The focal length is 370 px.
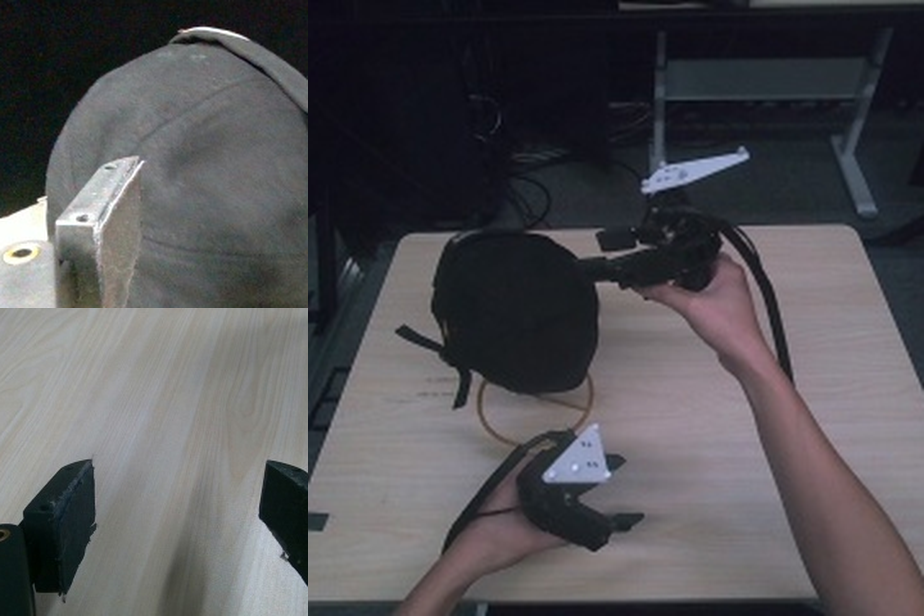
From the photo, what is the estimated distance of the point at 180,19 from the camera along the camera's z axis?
106.2cm

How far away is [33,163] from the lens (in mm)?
1213

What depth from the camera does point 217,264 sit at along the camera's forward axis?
0.134 m

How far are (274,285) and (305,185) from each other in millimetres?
41

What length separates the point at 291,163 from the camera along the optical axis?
14.2 centimetres

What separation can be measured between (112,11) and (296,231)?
3.187 ft

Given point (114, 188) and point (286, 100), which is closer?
point (114, 188)

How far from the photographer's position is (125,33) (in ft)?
3.425

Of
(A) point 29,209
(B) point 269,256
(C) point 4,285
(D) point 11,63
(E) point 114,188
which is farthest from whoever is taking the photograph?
(A) point 29,209

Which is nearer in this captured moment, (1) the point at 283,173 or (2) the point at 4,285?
(2) the point at 4,285

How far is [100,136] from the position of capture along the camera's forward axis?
0.170 meters

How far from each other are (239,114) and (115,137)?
0.054 m

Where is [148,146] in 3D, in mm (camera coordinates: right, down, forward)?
(-2, -3, 148)

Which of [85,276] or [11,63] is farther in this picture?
[11,63]

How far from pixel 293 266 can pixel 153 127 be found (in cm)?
7.8

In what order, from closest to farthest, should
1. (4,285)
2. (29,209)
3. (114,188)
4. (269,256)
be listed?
(4,285)
(114,188)
(269,256)
(29,209)

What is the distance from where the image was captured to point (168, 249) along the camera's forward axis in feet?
0.459

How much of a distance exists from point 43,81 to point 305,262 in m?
1.022

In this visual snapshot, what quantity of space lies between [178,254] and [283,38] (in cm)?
120.3

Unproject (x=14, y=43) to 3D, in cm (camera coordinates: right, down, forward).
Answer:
(-35.1, -28.3, 99.1)

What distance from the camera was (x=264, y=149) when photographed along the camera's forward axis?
0.144 metres

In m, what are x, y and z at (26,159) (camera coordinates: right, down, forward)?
(-0.389, 0.019, 1.197)

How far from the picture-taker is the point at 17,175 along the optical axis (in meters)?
1.225
